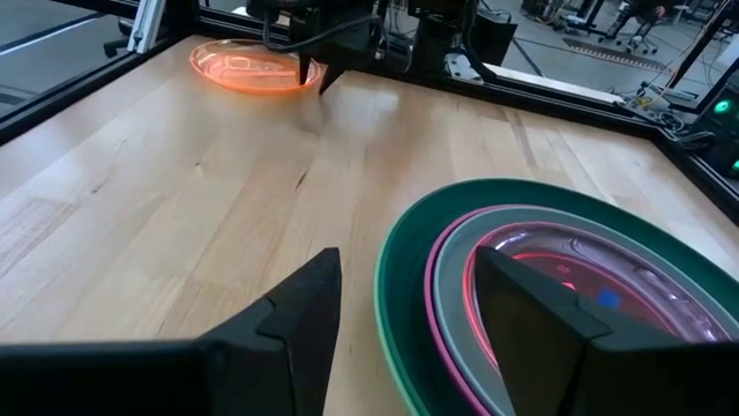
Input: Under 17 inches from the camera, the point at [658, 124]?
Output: No
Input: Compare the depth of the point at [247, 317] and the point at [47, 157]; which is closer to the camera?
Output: The point at [247, 317]
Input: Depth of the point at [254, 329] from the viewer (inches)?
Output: 2.5 inches
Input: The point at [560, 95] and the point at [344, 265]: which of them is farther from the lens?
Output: The point at [560, 95]
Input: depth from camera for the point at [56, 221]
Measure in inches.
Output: 9.7 inches
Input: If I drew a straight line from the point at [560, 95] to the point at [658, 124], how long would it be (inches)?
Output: 5.8 inches
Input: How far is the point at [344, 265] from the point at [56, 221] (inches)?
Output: 7.6 inches
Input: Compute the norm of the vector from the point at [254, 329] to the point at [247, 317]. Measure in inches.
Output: 0.2 inches
